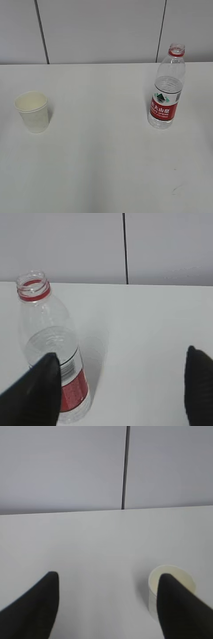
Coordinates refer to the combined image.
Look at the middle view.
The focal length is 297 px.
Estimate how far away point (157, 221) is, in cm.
57.3
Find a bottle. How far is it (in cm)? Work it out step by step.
Pixel: (48, 336)
Endpoints: (25, 355), (77, 337)
Size in pixels = sqrt((77 - 25)^2 + (355 - 337)^2) = 55 px
Physical size: about 5.6 cm
Depth = focal length * physical size / size in pixels = 297 * 5.6 / 55 = 30.2 cm
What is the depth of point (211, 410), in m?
0.095
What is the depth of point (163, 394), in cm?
43.7
